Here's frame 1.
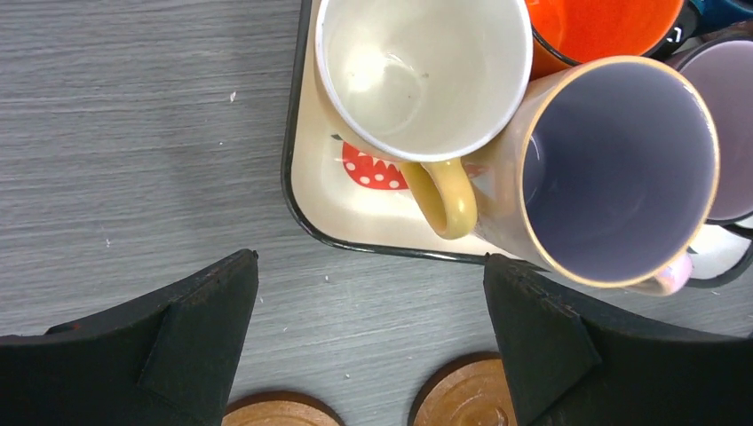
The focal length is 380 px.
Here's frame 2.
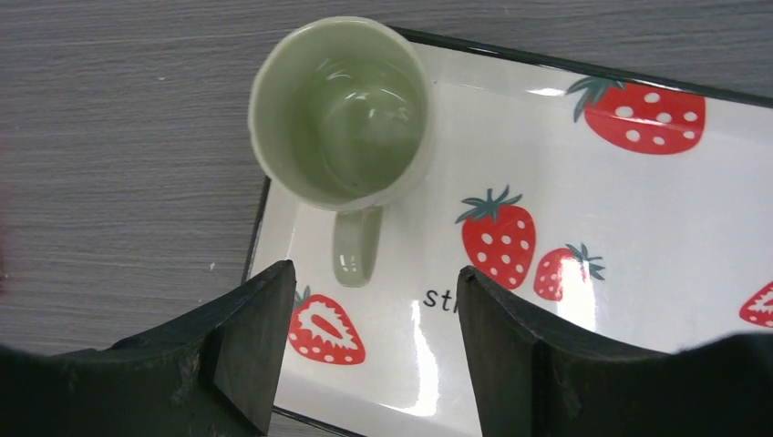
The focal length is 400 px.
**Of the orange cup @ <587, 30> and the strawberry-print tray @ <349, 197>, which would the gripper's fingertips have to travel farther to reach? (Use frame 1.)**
The orange cup

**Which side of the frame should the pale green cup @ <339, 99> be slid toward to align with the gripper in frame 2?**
Right

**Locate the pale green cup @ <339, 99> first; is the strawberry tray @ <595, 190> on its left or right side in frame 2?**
Right

